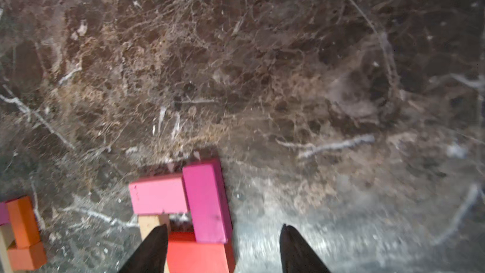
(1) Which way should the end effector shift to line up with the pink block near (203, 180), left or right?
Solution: left
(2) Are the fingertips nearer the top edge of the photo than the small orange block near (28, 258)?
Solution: yes
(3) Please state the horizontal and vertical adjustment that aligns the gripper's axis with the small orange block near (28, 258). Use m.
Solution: left: 0.26 m, down: 0.18 m
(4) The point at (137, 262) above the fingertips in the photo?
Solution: no
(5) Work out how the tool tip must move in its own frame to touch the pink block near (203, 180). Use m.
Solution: left: 0.02 m, down: 0.02 m, forward: 0.06 m
